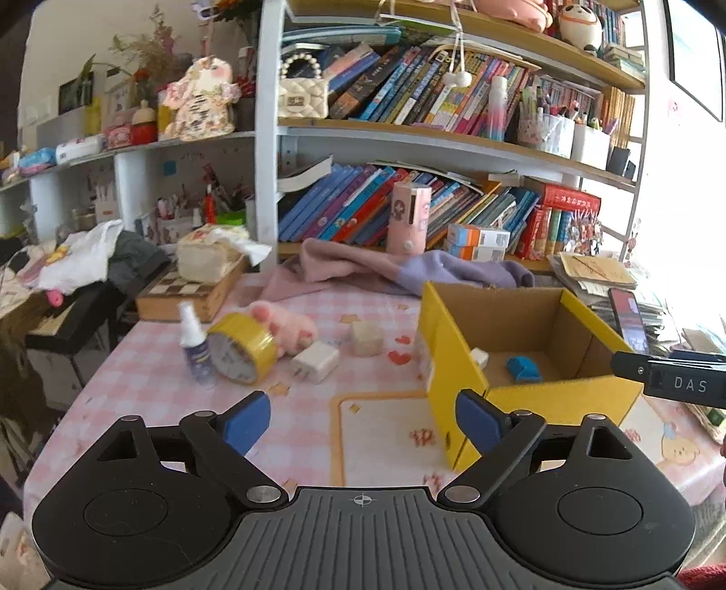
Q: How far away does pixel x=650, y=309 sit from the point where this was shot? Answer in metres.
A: 0.557 metres.
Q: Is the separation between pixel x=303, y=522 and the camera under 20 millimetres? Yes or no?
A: No.
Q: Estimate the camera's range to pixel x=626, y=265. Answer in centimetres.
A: 72.4 centimetres.
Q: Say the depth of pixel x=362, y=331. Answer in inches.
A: 19.1 inches.
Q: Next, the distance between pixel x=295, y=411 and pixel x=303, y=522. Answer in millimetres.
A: 341 millimetres.
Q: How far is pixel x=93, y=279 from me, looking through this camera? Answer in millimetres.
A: 521 millimetres.
